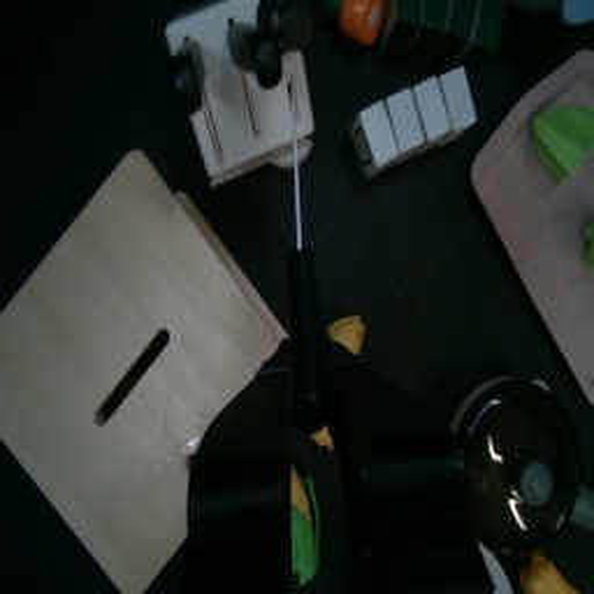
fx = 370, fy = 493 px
How far does the spot at pixel (558, 184) lie from the point of view of this shot? Use a full sentence.
The depth of the spot at pixel (558, 184) is 33.5 cm.
How far off is the spot at pixel (316, 82) from whoever took this picture? Use a full sentence.
The estimated depth of the spot at pixel (316, 82) from the camera is 32.6 cm.
What's the range from the camera to the spot at pixel (161, 100)? Use a full sentence.
The camera sees the spot at pixel (161, 100) at a depth of 31.9 cm.
I'm trying to tell which is farther from the camera, the spot at pixel (458, 110) or the spot at pixel (193, 414). Use a full sentence.
Between the spot at pixel (458, 110) and the spot at pixel (193, 414), the greater distance from the camera belongs to the spot at pixel (458, 110).
Is distance camera to the spot at pixel (305, 446) smaller than 80 cm?
yes
Camera distance of the spot at pixel (216, 300)? Use a full sentence.
The distance between the lens and the spot at pixel (216, 300) is 21.6 cm.
